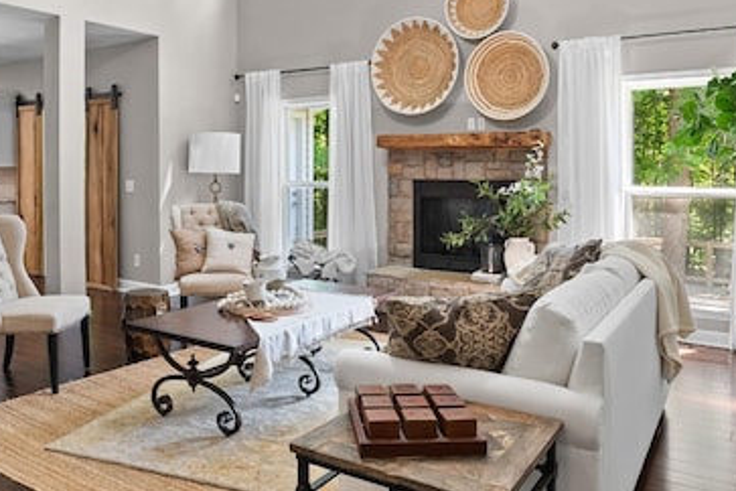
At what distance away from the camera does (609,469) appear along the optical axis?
91.8 inches

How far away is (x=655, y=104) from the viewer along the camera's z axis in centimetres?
539

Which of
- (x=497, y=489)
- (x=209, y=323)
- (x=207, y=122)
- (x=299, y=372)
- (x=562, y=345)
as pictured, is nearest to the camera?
(x=497, y=489)

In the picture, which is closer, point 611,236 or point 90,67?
point 611,236

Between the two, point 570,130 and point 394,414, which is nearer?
point 394,414

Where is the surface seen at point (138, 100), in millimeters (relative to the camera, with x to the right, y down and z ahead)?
(-2323, -1470, 6785)

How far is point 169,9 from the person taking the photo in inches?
257

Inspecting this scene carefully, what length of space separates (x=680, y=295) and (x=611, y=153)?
1888 millimetres

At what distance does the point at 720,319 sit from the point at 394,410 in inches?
163

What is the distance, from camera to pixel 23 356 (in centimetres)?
477

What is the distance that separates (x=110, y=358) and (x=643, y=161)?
4.23 m

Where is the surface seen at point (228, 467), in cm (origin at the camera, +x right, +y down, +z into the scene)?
(-61, 95, 308)

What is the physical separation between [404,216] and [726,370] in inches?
112

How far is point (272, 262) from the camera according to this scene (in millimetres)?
4156

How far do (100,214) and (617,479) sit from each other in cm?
623

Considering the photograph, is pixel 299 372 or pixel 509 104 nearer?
pixel 299 372

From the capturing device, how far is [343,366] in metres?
2.65

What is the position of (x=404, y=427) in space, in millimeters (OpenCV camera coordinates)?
(94, 483, 1943)

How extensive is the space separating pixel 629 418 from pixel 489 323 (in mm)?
670

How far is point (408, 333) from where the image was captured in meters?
2.54

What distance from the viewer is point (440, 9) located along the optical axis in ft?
20.1

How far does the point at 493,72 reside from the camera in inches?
230

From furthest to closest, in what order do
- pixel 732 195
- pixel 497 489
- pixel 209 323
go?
pixel 732 195
pixel 209 323
pixel 497 489
